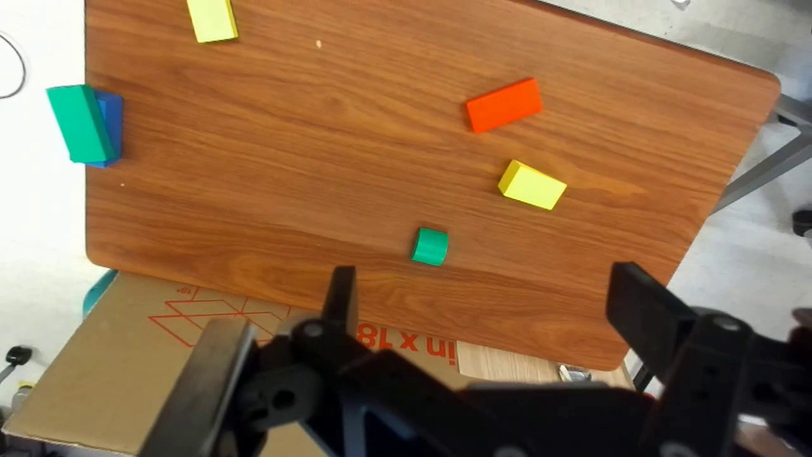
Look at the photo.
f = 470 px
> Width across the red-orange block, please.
29 millimeters or so.
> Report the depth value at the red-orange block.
Looks like 403 millimeters.
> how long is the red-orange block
62 millimeters, roughly.
